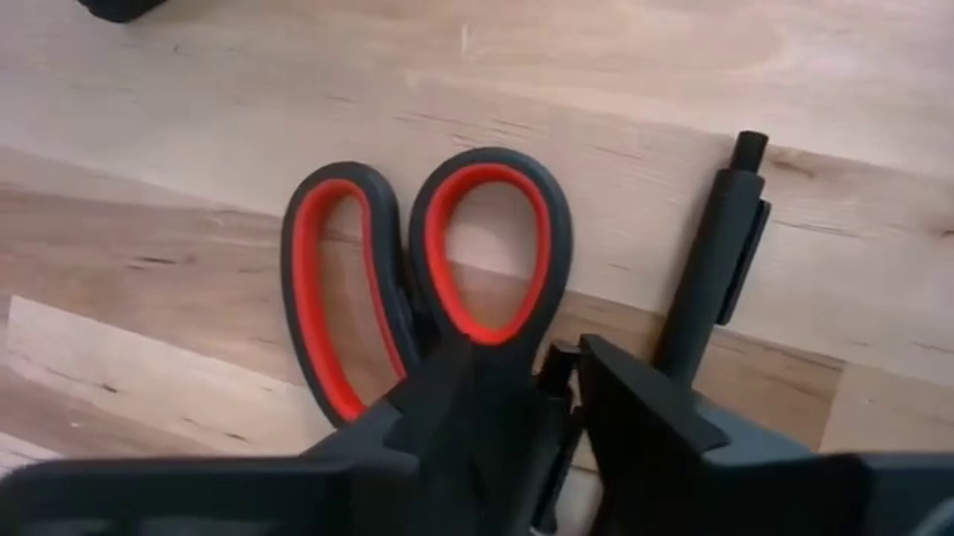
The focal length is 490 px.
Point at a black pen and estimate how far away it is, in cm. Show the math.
Location: (713, 261)
Edge pixels: (691, 250), (747, 269)
Size in the image = √((747 - 691)² + (269 - 250)²) = 59 px
Real size ≈ 1.3 cm
Depth = focal length × real size / size in the image = 490 × 1.3 / 59 = 10.8 cm
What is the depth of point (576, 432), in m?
0.114
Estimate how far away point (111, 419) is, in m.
0.145
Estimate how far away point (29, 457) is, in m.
0.151
